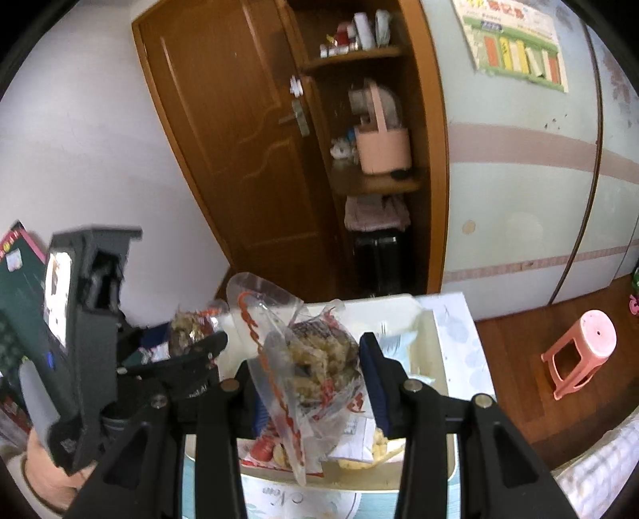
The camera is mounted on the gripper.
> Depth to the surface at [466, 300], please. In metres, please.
0.910
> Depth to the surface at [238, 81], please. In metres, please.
0.905
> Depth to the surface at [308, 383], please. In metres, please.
0.118
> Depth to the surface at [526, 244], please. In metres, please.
0.686
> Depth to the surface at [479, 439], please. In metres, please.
0.050
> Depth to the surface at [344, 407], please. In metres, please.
0.129
